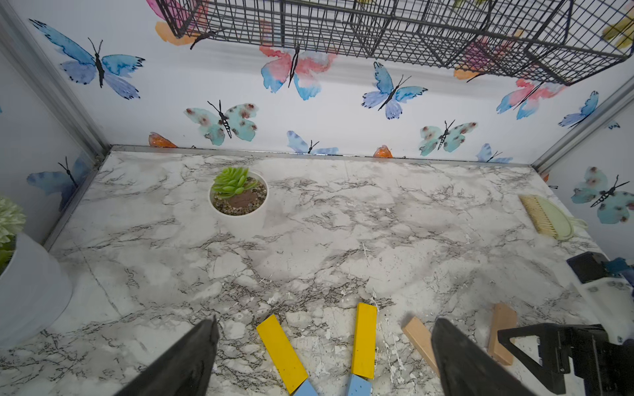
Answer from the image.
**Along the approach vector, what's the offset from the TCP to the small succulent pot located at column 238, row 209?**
about 24 cm

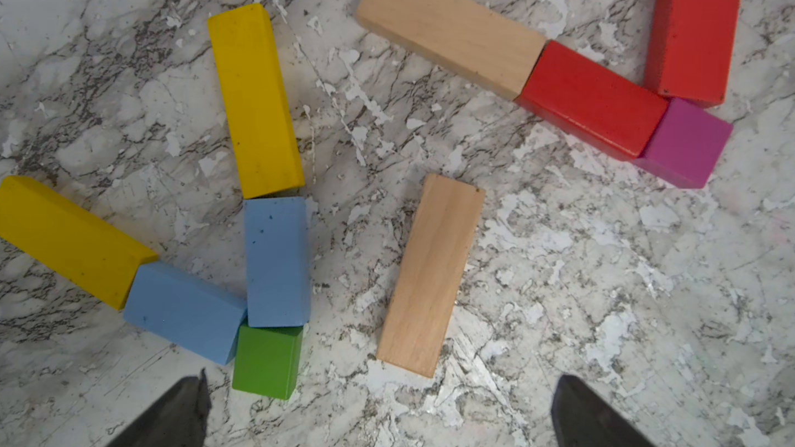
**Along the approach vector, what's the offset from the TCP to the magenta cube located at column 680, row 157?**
about 9 cm

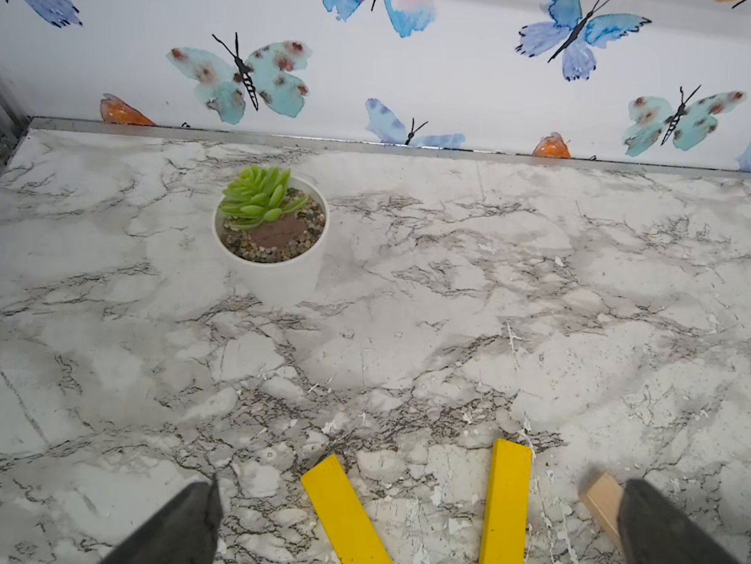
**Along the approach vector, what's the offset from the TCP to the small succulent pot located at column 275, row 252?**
about 23 cm

